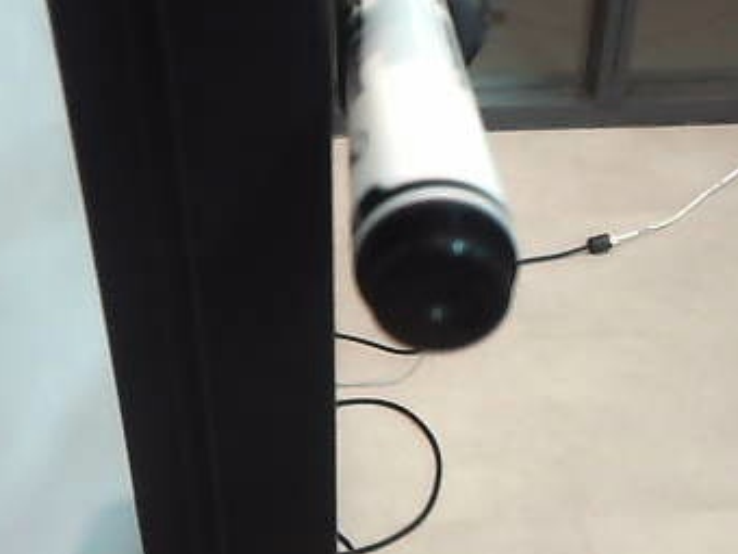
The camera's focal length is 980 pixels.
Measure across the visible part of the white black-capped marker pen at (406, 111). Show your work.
True span: about 1.5 cm
Edge pixels: (343, 117), (477, 106)
Apparent span = sqrt((477 - 343)^2 + (117 - 106)^2) = 134 px
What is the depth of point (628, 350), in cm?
136.4
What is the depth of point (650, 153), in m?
1.804
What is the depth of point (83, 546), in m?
0.188
